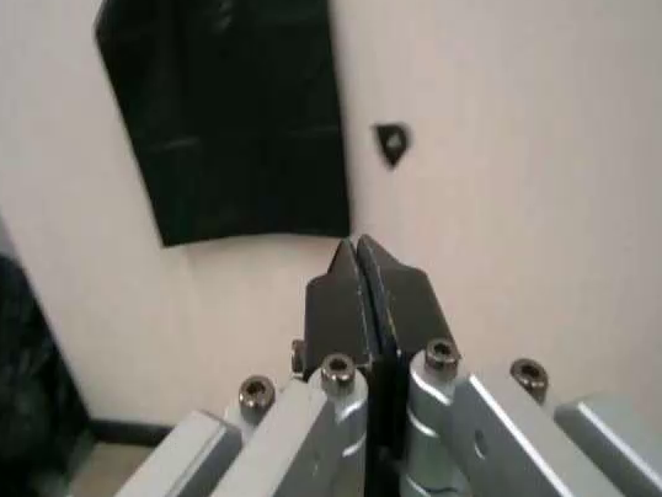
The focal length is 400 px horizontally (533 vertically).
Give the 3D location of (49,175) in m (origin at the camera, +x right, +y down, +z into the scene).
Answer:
(-0.486, -0.095, 0.663)

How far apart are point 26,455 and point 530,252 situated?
3.285 feet

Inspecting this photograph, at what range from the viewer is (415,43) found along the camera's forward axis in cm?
46.7

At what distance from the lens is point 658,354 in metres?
0.543

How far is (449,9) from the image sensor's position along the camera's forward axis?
44.7 centimetres

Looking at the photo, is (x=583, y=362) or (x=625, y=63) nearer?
(x=625, y=63)

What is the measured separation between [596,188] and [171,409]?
0.804 m

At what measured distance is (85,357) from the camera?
83.3cm

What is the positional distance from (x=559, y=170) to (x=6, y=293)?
1057 mm

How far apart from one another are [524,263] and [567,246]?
0.052 m

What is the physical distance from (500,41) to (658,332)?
359 mm

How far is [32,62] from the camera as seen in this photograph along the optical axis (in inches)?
23.13

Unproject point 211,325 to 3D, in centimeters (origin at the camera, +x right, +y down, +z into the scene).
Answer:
(-21.8, 10.4, 71.1)

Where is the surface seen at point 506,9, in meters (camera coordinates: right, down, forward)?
(0.187, -0.192, 0.436)

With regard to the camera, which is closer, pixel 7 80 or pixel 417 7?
pixel 417 7

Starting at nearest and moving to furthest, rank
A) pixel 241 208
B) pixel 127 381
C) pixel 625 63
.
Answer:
1. pixel 625 63
2. pixel 241 208
3. pixel 127 381

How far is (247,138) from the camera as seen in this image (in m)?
0.522

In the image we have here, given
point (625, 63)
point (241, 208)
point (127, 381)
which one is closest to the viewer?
point (625, 63)

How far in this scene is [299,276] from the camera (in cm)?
62.4

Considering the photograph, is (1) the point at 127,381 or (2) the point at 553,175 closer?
(2) the point at 553,175

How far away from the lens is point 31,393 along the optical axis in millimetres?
825

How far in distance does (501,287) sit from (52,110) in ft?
2.324

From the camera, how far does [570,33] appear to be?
0.432 m
